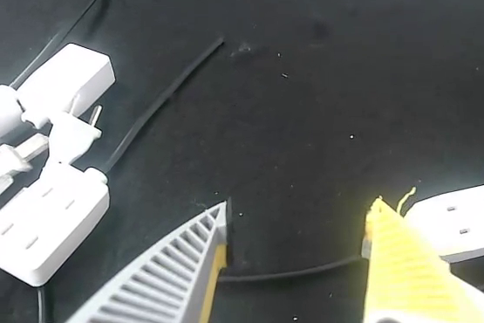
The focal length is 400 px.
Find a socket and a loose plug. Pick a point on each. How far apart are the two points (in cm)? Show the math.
Socket: at (466, 223), depth ≈ 18.6 cm
Loose plug: at (72, 138), depth ≈ 20.5 cm
Offset across the image ≈ 19.7 cm
Depth offset = 20.5 − 18.6 = 1.9 cm
Distance = √(offset across the image² + depth offset²) = √(19.7² + 1.9²) = 19.8 cm
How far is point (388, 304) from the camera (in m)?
0.080
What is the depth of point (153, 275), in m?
0.092
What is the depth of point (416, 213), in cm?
19.2
